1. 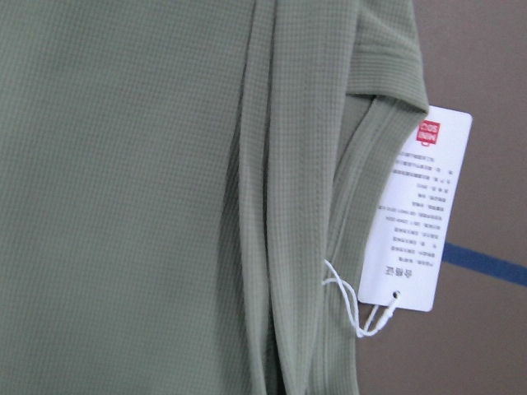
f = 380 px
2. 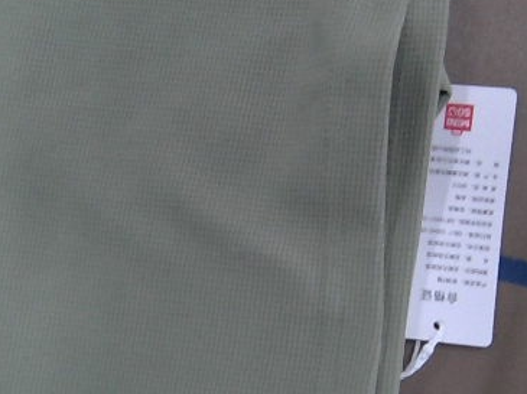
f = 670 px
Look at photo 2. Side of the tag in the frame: right.
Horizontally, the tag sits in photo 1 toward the right.
